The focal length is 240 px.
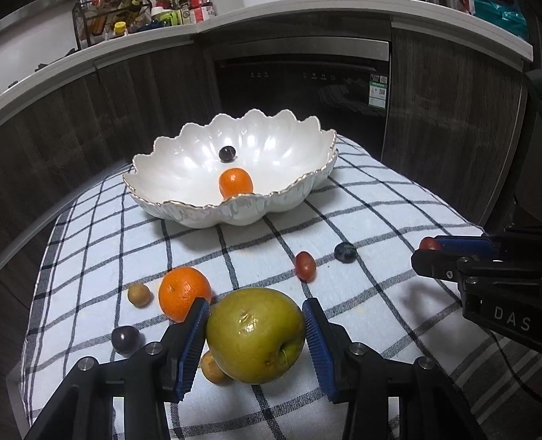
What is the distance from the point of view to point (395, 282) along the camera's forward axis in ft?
0.642

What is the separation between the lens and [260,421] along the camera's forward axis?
11.7 centimetres

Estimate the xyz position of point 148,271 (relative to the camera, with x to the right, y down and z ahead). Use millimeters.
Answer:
(-132, 53, 230)

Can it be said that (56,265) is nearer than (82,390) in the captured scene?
No

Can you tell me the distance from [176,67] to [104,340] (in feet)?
2.705

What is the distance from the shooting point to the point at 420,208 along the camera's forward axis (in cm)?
26.6

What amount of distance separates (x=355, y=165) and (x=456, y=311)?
264 mm

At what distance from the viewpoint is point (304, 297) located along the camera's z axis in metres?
0.196

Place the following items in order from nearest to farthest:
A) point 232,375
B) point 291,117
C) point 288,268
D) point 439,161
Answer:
point 232,375 < point 288,268 < point 291,117 < point 439,161

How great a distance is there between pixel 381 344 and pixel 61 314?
327 millimetres

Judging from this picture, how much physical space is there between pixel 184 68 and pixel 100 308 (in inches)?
31.72

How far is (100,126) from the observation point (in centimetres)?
54.1

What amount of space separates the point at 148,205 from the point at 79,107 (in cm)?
56.1

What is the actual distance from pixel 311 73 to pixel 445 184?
17.69 inches

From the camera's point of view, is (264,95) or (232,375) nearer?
(232,375)

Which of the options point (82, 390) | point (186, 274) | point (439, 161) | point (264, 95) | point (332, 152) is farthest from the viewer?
point (264, 95)

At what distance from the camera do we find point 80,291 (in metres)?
0.205

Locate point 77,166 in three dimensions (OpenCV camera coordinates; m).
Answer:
(-0.560, -0.175, 0.523)

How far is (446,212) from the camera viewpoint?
0.851 feet

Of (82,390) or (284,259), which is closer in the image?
(82,390)

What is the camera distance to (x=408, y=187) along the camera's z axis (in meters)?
0.304

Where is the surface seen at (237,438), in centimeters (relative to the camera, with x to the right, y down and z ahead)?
(-1.9, 14.1, 10.6)

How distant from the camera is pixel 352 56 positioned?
0.461m
